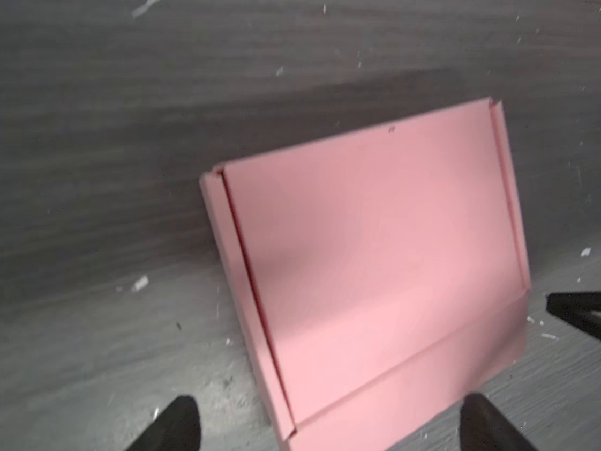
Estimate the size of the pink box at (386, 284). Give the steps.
Actual size: about 13.4 cm
Opposite edges: (347, 133), (423, 423)
Size in the image = sqrt((423 - 347)^2 + (423 - 133)^2) = 300 px
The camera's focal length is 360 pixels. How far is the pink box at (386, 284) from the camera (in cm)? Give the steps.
Depth = focal length * actual size / size in the image = 360 * 13.4 / 300 = 16.1 cm
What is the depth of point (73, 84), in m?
0.146
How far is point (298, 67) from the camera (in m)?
0.186
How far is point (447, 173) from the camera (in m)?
0.175
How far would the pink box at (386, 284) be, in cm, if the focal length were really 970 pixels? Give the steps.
Depth = focal length * actual size / size in the image = 970 * 13.4 / 300 = 43.3 cm
